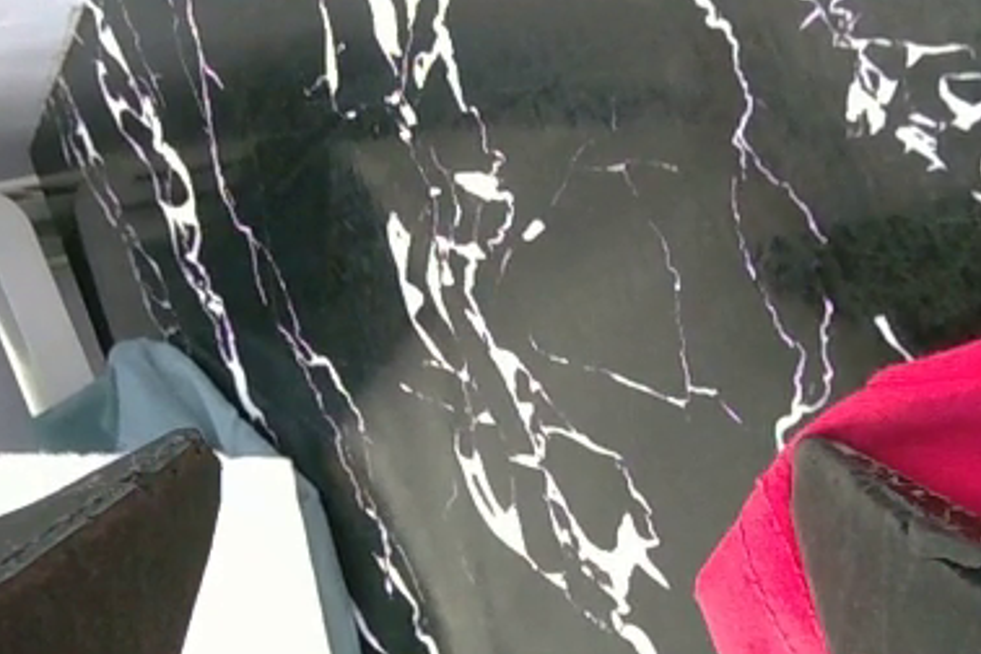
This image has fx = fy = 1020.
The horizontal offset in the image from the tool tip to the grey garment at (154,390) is 11.3cm left.
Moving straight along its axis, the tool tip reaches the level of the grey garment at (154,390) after 10.9cm.
